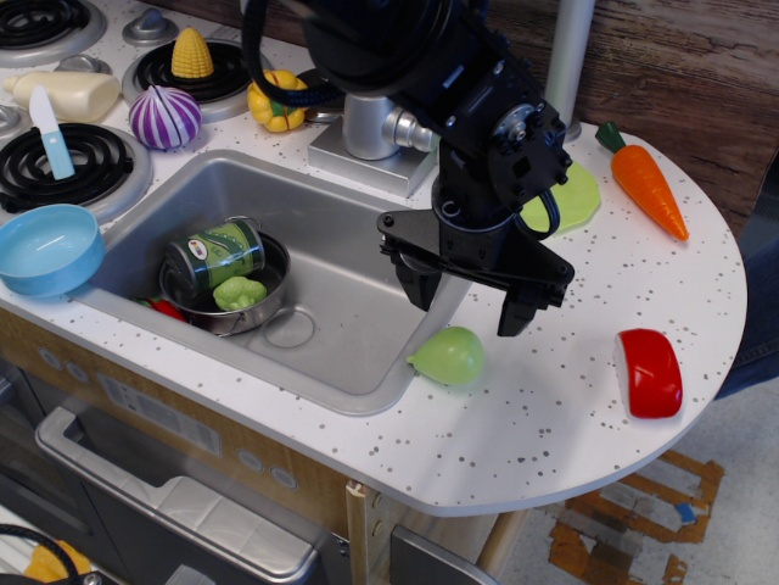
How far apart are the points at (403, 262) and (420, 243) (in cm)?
1.8
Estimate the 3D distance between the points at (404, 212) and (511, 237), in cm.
5.6
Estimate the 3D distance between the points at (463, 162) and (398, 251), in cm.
10.4
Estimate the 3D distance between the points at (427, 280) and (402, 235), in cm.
4.5
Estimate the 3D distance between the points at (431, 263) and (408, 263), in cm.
1.4
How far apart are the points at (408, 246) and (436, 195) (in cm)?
5.8
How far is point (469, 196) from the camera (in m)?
0.306
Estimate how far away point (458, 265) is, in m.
0.364
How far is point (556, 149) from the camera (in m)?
0.304
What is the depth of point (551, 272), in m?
0.358
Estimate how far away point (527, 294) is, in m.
0.370
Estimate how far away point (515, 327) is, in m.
0.399
